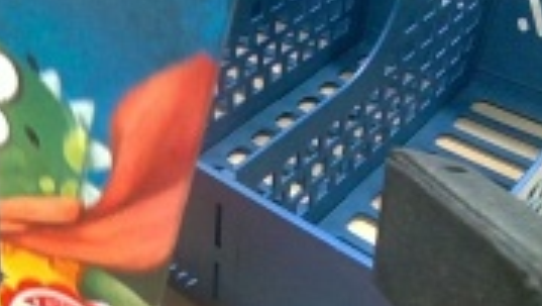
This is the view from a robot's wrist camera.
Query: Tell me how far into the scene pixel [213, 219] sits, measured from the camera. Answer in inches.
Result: 10.5 in
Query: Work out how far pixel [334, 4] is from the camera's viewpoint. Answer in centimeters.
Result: 44.8 cm
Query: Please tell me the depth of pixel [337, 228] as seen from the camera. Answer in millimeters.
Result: 357 mm
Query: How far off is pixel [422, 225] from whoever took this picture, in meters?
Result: 0.097 m
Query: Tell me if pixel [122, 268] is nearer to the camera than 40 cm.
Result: yes
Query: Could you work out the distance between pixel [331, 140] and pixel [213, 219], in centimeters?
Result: 8.4 cm
